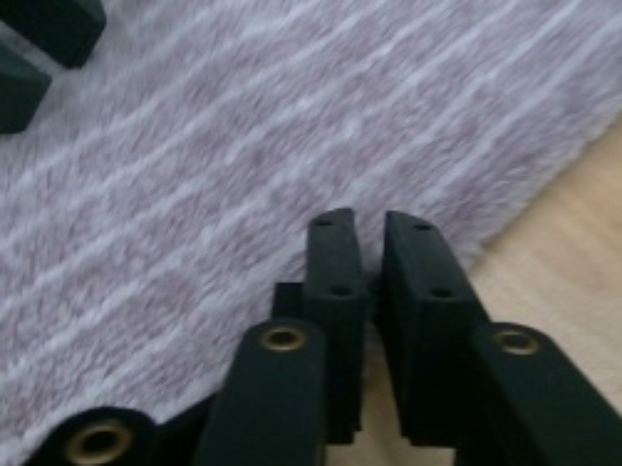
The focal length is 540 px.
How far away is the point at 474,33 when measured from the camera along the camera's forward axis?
0.150 meters

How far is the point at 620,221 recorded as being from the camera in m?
0.128

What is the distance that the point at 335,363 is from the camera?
7.5 centimetres

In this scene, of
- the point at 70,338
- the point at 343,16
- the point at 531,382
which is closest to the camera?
the point at 531,382

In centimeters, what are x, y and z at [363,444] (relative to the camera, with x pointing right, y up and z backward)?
(1.0, -4.2, -10.6)

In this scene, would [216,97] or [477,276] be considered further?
[216,97]

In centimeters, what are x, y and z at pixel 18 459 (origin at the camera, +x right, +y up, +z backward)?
(-5.0, -3.9, -9.3)

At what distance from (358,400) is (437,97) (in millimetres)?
87

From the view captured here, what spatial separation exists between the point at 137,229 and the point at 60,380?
0.034m

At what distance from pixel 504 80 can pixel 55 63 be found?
0.127 metres

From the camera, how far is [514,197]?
0.381ft

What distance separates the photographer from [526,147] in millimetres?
123

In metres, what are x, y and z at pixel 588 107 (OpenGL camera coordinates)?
(0.068, 0.031, -0.130)

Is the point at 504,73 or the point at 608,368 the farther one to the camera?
the point at 504,73

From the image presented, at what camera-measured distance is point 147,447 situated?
54 mm

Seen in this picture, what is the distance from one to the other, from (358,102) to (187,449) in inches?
3.92

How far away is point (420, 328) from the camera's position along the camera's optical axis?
2.87 inches

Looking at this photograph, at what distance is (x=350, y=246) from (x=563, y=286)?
0.198ft

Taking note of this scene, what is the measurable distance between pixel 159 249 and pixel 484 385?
0.243 feet

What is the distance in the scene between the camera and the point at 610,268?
0.402 ft

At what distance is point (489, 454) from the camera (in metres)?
0.065

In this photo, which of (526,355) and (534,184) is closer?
(526,355)

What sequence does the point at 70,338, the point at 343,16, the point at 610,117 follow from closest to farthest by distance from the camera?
the point at 70,338
the point at 610,117
the point at 343,16
